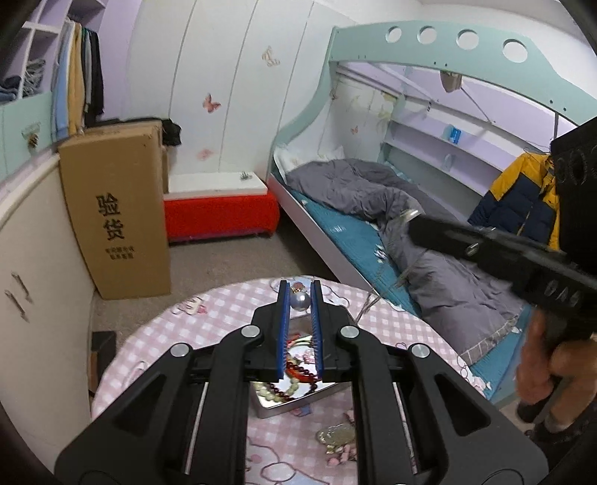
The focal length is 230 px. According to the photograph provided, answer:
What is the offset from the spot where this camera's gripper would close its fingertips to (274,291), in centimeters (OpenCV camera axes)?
(-4.3, 6.6, 23.5)

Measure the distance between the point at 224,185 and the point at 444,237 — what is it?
4.697 ft

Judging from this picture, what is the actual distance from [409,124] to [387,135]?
28.4cm

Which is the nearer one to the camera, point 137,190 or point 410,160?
point 137,190

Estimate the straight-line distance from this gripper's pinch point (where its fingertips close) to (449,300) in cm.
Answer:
75.3

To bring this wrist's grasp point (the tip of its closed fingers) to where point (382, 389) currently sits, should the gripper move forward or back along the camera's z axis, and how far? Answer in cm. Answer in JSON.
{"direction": "back", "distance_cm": 8.0}

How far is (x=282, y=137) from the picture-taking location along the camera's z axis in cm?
162.0

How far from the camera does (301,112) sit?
1576 mm

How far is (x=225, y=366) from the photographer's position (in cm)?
6.1

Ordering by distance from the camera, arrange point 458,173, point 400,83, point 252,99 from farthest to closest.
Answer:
point 400,83 → point 458,173 → point 252,99

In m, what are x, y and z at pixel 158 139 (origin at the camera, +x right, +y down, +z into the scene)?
(-0.624, -0.401, 0.820)

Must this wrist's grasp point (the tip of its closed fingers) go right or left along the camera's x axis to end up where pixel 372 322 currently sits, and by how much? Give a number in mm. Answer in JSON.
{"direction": "right", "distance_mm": 119}

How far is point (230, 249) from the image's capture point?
4.862ft

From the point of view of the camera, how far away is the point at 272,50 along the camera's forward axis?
1.20 m

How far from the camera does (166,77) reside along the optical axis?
39.54 inches

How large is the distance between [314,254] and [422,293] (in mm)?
959

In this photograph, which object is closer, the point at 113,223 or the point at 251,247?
the point at 113,223

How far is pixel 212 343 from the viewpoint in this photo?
26.2 cm

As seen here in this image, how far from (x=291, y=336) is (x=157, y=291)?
1.08 meters

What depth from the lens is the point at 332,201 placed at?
1324mm

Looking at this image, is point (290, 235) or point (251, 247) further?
point (290, 235)

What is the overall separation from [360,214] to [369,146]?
3.578 ft

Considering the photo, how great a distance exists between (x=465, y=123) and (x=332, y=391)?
203.5 cm

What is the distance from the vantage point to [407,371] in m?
0.06

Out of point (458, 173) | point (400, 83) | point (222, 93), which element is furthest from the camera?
point (400, 83)

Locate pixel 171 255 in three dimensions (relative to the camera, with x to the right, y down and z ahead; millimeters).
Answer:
(-814, 159, 1294)

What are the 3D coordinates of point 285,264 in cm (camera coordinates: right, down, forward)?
(-9.6, 22.2, 149.6)
